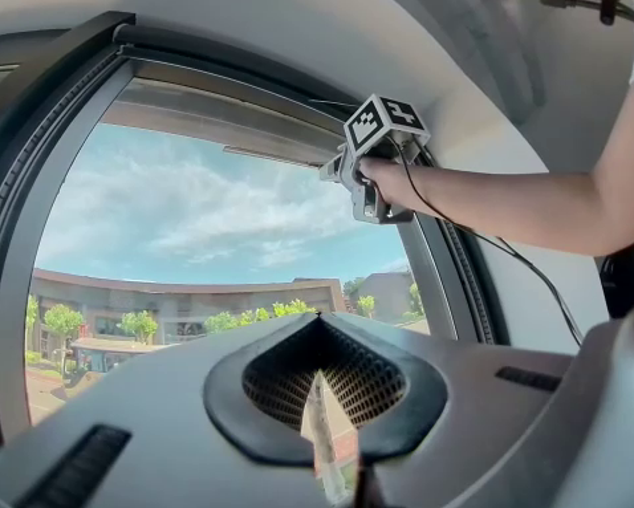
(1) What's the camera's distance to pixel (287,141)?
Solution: 48.0 cm
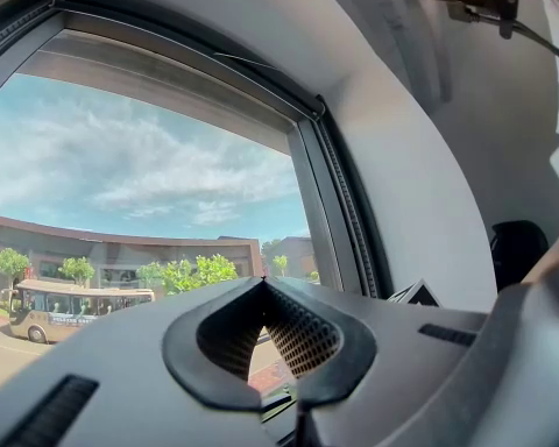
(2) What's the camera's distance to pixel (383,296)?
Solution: 42.0 cm
